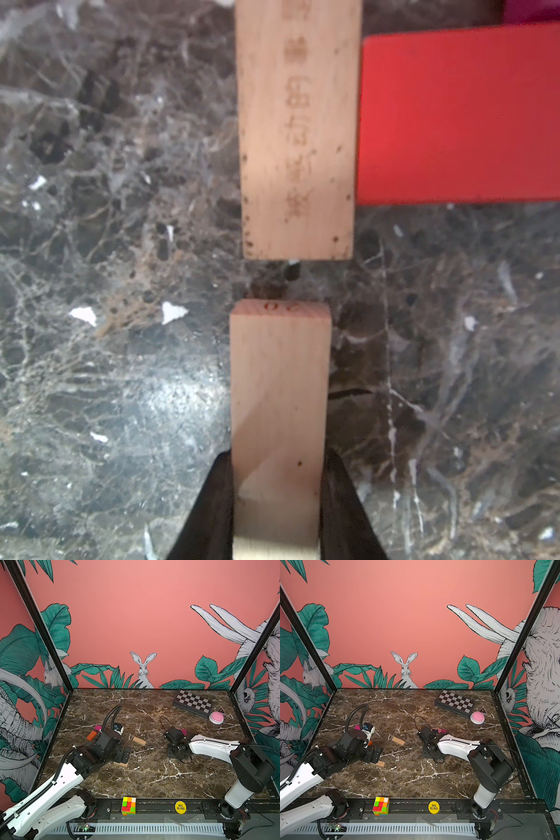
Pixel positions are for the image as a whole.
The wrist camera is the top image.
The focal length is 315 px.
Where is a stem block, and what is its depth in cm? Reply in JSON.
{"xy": [297, 130], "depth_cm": 6.6}
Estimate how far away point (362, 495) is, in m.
0.100
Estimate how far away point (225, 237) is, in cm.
8.7
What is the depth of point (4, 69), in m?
0.083
